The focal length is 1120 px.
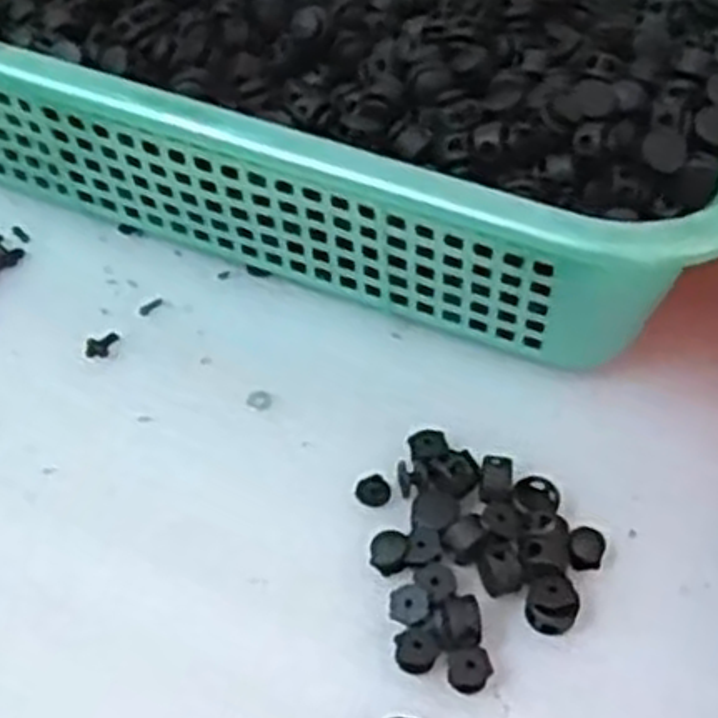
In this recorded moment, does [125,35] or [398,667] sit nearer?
[398,667]

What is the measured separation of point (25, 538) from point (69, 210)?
0.159m

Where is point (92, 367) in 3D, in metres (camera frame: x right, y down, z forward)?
(-0.104, 0.003, 0.441)

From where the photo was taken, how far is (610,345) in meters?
0.428

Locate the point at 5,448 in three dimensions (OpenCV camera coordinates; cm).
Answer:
(-13.1, 3.4, 41.8)

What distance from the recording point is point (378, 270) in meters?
0.424

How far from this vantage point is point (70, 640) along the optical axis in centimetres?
37.1

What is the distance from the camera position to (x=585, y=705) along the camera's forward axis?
1.181 ft

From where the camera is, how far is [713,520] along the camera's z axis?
0.402 metres

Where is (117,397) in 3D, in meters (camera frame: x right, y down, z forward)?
(-0.093, 0.015, 0.433)

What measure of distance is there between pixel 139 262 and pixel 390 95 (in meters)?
0.127

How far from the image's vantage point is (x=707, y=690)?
0.364 meters

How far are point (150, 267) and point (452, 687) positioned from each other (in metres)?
0.221

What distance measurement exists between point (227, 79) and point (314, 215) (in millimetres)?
98

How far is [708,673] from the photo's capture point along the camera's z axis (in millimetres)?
368

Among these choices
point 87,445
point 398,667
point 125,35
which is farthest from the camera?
point 125,35

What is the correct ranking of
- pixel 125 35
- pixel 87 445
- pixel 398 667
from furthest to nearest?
pixel 125 35, pixel 87 445, pixel 398 667

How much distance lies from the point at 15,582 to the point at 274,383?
120 millimetres

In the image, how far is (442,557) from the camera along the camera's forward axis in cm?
38.1

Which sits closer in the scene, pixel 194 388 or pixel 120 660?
pixel 120 660

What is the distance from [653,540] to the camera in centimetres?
39.6

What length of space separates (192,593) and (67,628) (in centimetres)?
4.2

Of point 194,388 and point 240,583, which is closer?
point 240,583
